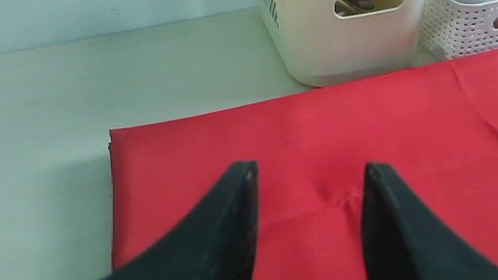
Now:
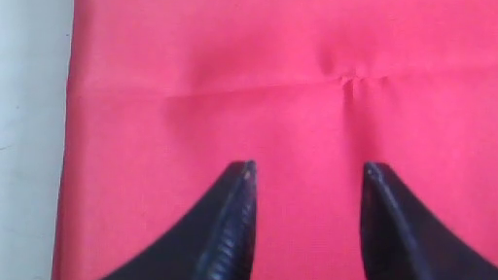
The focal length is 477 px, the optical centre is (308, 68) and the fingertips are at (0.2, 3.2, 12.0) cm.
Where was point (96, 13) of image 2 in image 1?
[131, 199]
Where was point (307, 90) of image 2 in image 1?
[313, 217]
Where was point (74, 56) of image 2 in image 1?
[115, 233]
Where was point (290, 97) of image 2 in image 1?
[300, 226]
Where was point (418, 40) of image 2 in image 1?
[394, 160]
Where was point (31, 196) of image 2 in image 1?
out of view
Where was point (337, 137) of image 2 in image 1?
[344, 246]
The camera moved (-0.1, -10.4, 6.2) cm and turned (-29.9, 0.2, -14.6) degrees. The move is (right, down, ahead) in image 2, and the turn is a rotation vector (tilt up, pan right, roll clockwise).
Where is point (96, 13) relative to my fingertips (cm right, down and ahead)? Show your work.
In image 1: (131, 199)
Lens distortion: small
Corrected for the turn = (131, 199) rotated by (29.9, -0.2, 14.6) degrees = (130, -104)
Parallax in y = -104 - 13 = -117 px
Pixels from centre = -104 - 68 = -172 px
Depth = (focal length * move down - pixels from centre * move ahead) / parallax = (477 * (-10.4) - (-172) * 6.2) / (-117) = (-4960.8 - (-1066.4)) / (-117) = -3894.4 / (-117) = 33.3 cm
Right of the camera: about -14.6 cm
Down from the camera: about -3.8 cm
Offset = (right, down, depth) - fingertips = (-14.6, -3.8, 33.3) - (0.2, 3.2, 12.0) = (-14.8, -7.0, 21.3) cm
Between the fingers? no
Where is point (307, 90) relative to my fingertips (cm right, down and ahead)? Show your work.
In image 1: (313, 217)
Lens distortion: small
Corrected for the turn = (313, 217) rotated by (29.9, -0.2, 14.6) degrees = (306, -39)
Parallax in y = -39 - 90 = -129 px
Pixels from centre = -39 - 68 = -107 px
Depth = (focal length * move down - pixels from centre * move ahead) / parallax = (477 * (-10.4) - (-107) * 6.2) / (-129) = (-4960.8 - (-663.4)) / (-129) = -4297.4 / (-129) = 33.3 cm
Right of the camera = (x - centre x) * depth / focal length = (307 - 308) * 33.3 / 477 = -0.1 cm
Down from the camera = (y - centre y) * depth / focal length = (90 - 68) * 33.3 / 477 = 1.5 cm
Offset = (right, down, depth) - fingertips = (-0.1, 1.5, 33.3) - (0.2, 3.2, 12.0) = (-0.3, -1.7, 21.3) cm
Between the fingers? no
